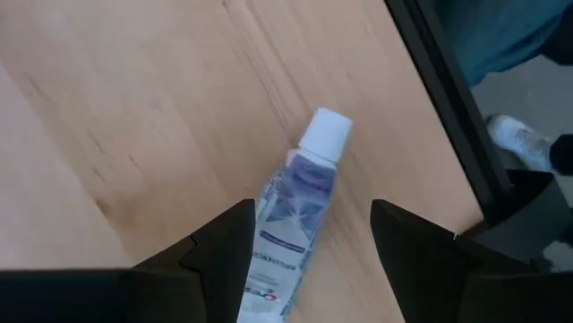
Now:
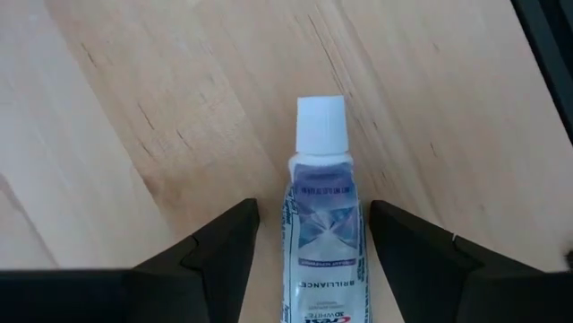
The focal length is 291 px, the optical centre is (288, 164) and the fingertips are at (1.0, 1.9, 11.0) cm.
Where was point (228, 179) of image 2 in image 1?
[178, 197]
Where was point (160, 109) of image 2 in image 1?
[111, 136]
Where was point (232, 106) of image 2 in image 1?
[181, 132]
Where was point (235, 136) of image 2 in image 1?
[186, 160]
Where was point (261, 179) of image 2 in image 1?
[211, 199]
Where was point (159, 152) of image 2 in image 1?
[111, 175]
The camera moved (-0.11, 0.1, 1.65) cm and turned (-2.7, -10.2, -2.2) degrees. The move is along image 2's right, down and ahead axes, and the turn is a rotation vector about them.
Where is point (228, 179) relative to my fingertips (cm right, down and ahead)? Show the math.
In image 1: (178, 197)
Lens distortion: small
With the camera's turn undone = (178, 197) rotated by (2.7, 10.2, 2.2) degrees = (233, 179)
Disparity in x = 233 − 228 = 5 px, too small to triangulate
Estimated depth ≈ 10.1 cm
Right of the camera = (x − centre x) × depth / focal length = (228 − 288) × 10.1 / 291 = -2.1 cm
Down from the camera = (y − centre y) × depth / focal length = (179 − 164) × 10.1 / 291 = 0.5 cm
From the fingertips = (right, down, depth) − fingertips = (-2.1, 0.5, 10.1) − (1.0, 1.9, 11.0) = (-3.1, -1.4, -0.9) cm
Between the fingers? maybe
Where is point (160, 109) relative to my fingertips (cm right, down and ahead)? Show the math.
In image 1: (111, 136)
Lens distortion: small, but the shift is too small to rely on once the turn is undone
Estimated depth ≈ 9.9 cm
Right of the camera = (x − centre x) × depth / focal length = (160 − 288) × 9.9 / 291 = -4.4 cm
Down from the camera = (y − centre y) × depth / focal length = (109 − 164) × 9.9 / 291 = -1.9 cm
From the fingertips = (right, down, depth) − fingertips = (-4.4, -1.9, 9.9) − (1.0, 1.9, 11.0) = (-5.4, -3.8, -1.1) cm
Between the fingers? no
